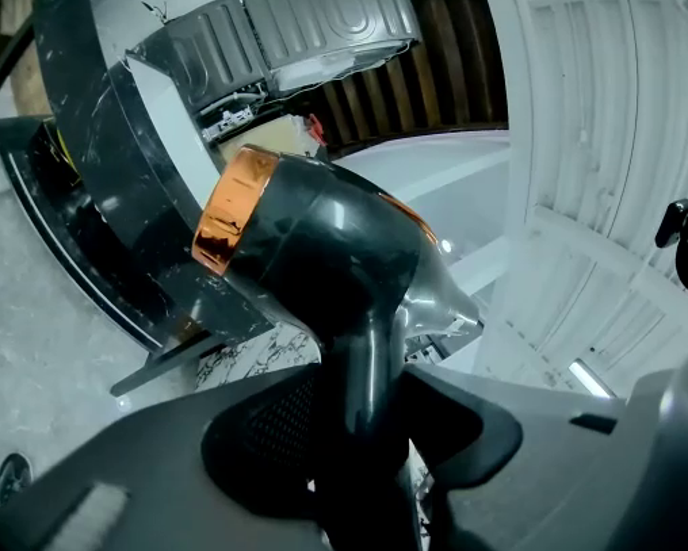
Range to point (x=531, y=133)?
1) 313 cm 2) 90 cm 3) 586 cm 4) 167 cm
2)

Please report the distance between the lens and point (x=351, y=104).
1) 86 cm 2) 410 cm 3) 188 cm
3)

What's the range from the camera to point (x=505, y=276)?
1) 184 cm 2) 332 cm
1)

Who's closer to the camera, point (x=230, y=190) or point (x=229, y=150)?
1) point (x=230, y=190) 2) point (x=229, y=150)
1)

